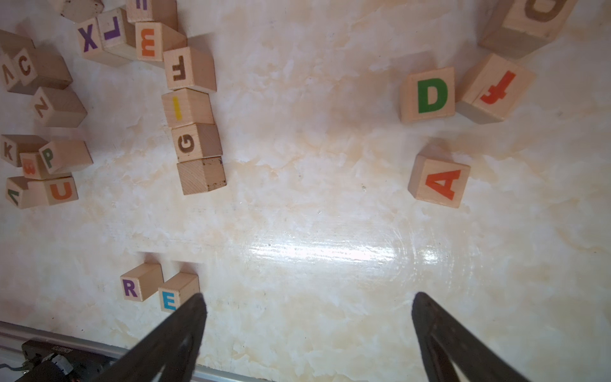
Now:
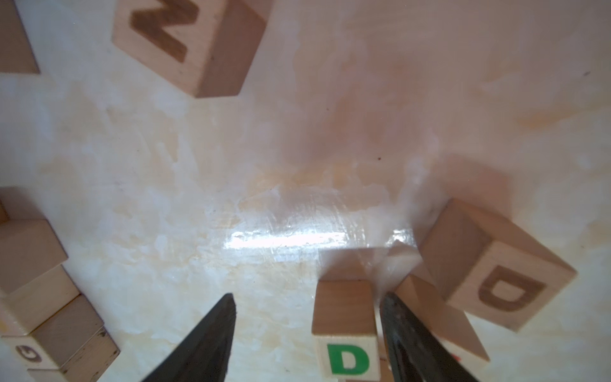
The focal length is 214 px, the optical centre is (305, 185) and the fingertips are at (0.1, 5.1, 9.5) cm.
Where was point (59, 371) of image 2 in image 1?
[201, 161]
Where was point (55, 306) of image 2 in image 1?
[205, 120]
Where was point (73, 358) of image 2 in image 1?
[208, 160]
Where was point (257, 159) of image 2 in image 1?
out of view
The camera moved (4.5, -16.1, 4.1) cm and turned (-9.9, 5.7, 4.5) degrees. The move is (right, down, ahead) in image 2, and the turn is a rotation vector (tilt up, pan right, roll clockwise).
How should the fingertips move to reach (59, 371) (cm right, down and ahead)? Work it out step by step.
In image 1: (201, 161)
Lens distortion: small
Without the rotation = (201, 161) rotated by (9.9, -5.7, -4.5) degrees = (166, 130)
Shift in y = 130 - 371 = -241 px
Pixels from centre = 130 - 185 = -55 px
Depth = (focal length * move down - pixels from centre * move ahead) / shift = (214 * (-16.1) - (-55) * 4.1) / (-241) = (-3445.4 - (-225.5)) / (-241) = -3219.9 / (-241) = 13.4 cm
Right of the camera ~ -15.4 cm
Down from the camera ~ 10.9 cm
Offset = (right, down, depth) - fingertips = (-15.4, 10.9, 13.4) - (0.1, 5.1, 9.5) = (-15.5, 5.8, 3.9) cm
If I closed now, would that point be between the fingertips? no
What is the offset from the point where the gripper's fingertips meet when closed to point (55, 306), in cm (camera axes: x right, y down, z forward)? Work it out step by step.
In image 1: (205, 120)
Lens distortion: small
Without the rotation = (205, 120) rotated by (9.9, -5.7, -4.5) degrees = (162, 82)
Shift in y = 82 - 306 = -224 px
Pixels from centre = 82 - 185 = -103 px
Depth = (focal length * move down - pixels from centre * move ahead) / shift = (214 * (-16.1) - (-103) * 4.1) / (-224) = (-3445.4 - (-422.3)) / (-224) = -3023.1 / (-224) = 13.5 cm
Right of the camera ~ -15.8 cm
Down from the camera ~ 7.1 cm
Offset = (right, down, depth) - fingertips = (-15.8, 7.1, 13.5) - (0.1, 5.1, 9.5) = (-15.9, 2.0, 4.0) cm
If I closed now, would that point be between the fingertips? no
